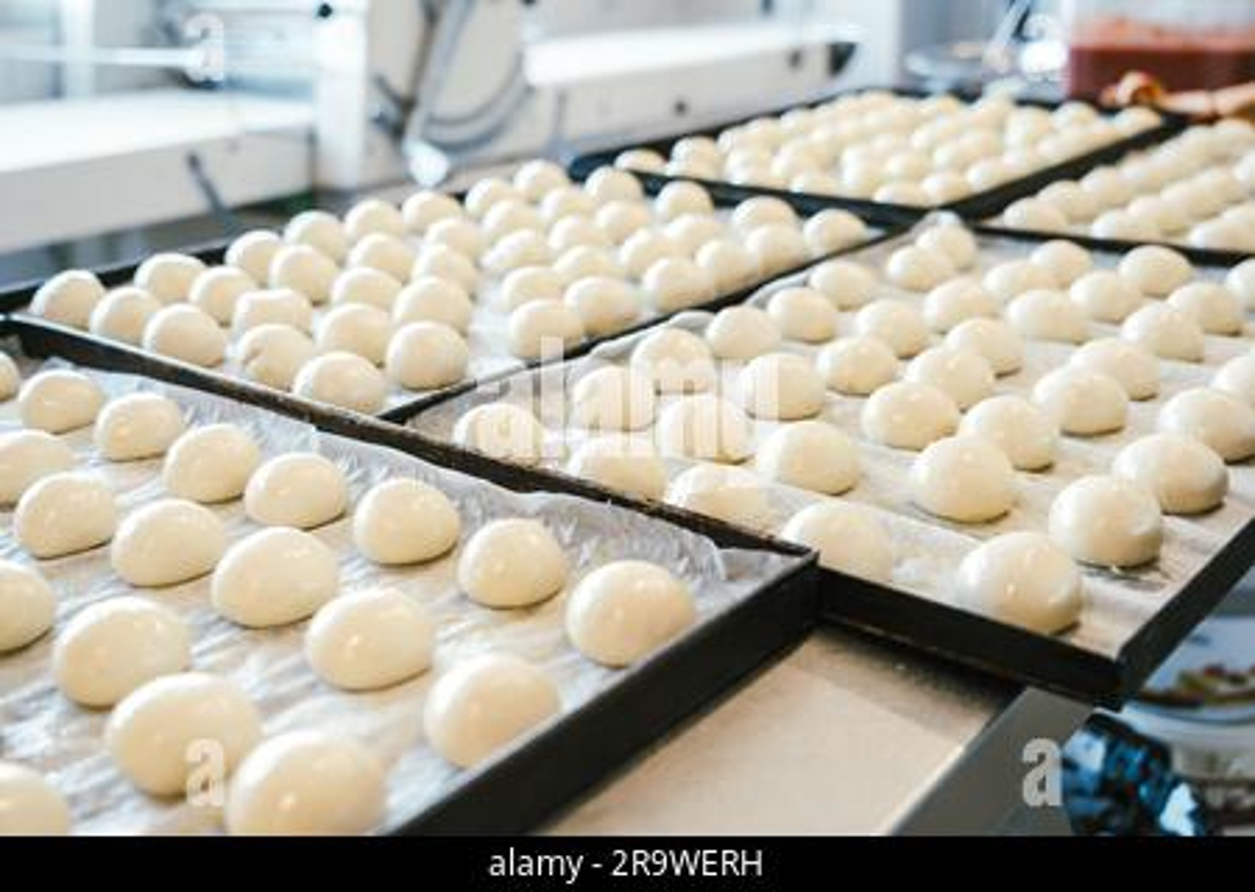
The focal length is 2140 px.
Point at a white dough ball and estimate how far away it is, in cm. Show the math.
Pixel: (179, 731)
Edge pixels: (110, 754), (255, 706)
Apparent size = sqrt((255 - 110)^2 + (754 - 706)^2) = 153 px
Actual size: about 7.1 cm
Distance from the camera = focal length * actual size / apparent size = 2140 * 7.1 / 153 = 99.3 cm
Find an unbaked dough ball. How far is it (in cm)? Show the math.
Pixel: (308, 787)
Edge pixels: (227, 795), (386, 781)
Apparent size = sqrt((386 - 227)^2 + (795 - 781)^2) = 160 px
Actual size: about 7.1 cm
Distance from the camera = focal length * actual size / apparent size = 2140 * 7.1 / 160 = 95.0 cm
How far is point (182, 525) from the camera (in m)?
1.145
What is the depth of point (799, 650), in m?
1.080
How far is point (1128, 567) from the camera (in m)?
1.143
